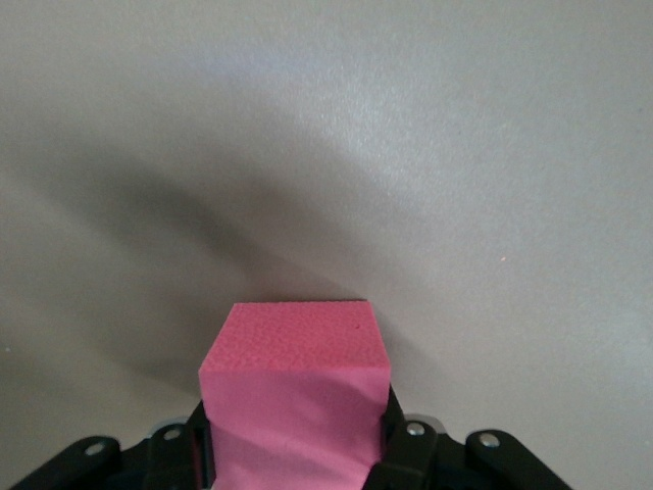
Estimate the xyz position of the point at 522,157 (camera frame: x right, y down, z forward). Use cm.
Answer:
(8.0, -3.7, 16.2)

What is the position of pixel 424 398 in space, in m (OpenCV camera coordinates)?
(0.045, 0.071, 0.185)

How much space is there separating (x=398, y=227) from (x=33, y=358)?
0.563 feet

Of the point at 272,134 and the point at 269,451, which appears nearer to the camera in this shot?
the point at 269,451

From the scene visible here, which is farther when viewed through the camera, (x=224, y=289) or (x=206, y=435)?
(x=224, y=289)

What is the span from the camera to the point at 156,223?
0.163 m

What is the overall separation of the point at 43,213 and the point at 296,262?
106mm

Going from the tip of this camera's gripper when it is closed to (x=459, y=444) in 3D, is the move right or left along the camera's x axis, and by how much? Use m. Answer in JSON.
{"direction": "right", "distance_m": 0.049}

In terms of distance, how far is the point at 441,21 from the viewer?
0.150 metres

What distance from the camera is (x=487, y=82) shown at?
0.510 feet

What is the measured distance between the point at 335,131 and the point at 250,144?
1.35 inches

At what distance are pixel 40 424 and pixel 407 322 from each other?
0.176 meters

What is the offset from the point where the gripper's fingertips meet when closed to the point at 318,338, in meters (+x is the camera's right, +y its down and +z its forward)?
(0.007, -0.028, -0.026)

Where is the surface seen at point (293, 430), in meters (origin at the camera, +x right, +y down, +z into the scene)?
(-0.011, 0.058, 0.124)

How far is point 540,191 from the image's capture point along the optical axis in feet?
0.543

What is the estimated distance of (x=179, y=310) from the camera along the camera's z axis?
0.172 m

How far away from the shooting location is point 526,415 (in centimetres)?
18.9

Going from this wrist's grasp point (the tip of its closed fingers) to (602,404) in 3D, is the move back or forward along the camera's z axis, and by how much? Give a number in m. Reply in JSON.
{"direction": "forward", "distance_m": 0.025}

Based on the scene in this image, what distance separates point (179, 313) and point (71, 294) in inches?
1.82

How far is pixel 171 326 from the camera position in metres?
0.173

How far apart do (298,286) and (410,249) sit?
1.99 inches

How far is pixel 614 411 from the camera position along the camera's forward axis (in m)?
0.190

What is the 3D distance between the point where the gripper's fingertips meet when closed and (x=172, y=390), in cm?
6.3

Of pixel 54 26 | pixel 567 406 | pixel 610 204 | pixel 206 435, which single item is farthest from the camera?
pixel 567 406

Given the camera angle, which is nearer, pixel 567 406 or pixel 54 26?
pixel 54 26

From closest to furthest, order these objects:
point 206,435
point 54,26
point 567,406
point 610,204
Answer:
point 206,435
point 54,26
point 610,204
point 567,406

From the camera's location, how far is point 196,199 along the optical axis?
162 mm
